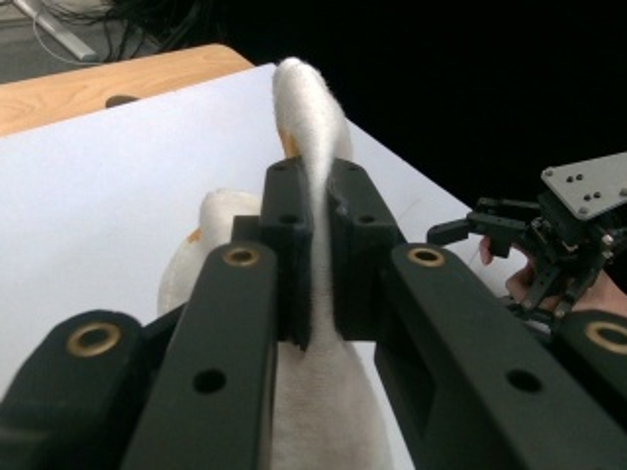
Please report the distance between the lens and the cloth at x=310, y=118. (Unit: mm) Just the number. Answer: 125
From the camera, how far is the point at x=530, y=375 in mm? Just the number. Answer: 56
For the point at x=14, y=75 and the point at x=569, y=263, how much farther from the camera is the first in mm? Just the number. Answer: 958
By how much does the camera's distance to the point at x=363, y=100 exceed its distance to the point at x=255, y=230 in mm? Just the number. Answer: 1123
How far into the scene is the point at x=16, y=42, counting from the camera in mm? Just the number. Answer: 1431
